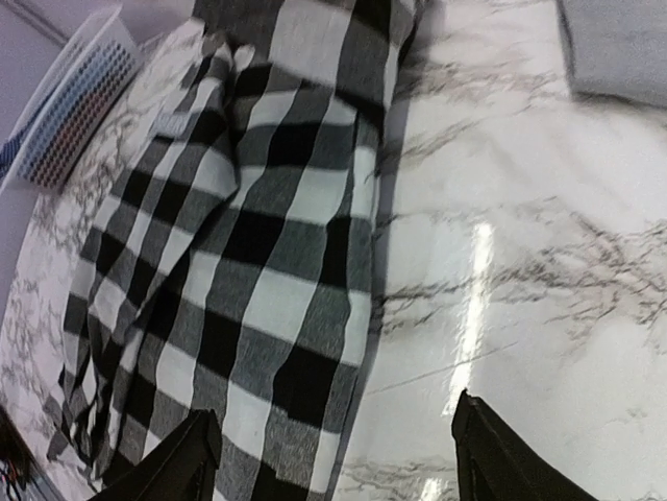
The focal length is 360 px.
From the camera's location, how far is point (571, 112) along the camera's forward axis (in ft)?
0.608

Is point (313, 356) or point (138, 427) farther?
point (138, 427)

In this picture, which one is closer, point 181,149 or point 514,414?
point 514,414

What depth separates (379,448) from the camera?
176 mm

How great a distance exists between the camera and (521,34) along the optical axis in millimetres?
218

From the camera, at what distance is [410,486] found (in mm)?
162

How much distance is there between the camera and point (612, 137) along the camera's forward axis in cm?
16.9

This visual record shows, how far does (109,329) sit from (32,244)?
0.394 metres

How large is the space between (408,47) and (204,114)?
0.182 metres

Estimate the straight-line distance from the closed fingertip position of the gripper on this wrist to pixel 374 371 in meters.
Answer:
0.104

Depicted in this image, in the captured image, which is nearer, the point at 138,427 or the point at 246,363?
the point at 246,363

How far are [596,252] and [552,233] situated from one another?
0.093ft

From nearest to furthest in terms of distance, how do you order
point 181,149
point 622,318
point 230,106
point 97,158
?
point 622,318 < point 181,149 < point 230,106 < point 97,158

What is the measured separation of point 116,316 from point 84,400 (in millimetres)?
86

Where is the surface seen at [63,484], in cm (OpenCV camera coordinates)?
(-31.2, 28.1, 28.2)

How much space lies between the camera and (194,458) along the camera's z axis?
77 mm

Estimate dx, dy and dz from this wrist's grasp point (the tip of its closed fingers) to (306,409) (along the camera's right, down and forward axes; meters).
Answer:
(-0.011, 0.038, 0.093)

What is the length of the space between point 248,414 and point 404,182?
0.575 feet

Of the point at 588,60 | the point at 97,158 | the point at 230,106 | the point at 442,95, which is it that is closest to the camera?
the point at 588,60

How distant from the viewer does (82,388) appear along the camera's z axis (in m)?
0.261

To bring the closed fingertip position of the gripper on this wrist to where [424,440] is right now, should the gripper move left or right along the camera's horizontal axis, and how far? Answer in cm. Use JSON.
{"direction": "right", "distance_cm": 5.2}

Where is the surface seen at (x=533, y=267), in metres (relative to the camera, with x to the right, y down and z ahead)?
(0.113, 0.011, 0.172)

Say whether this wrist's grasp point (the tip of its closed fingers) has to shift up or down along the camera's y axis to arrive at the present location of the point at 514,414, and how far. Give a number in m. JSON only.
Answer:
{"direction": "down", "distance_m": 0.033}

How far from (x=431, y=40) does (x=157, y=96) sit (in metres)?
0.354

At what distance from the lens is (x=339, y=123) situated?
9.91 inches

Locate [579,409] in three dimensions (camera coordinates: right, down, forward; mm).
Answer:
(129, 82, 138)

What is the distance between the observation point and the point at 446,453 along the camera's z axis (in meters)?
0.160
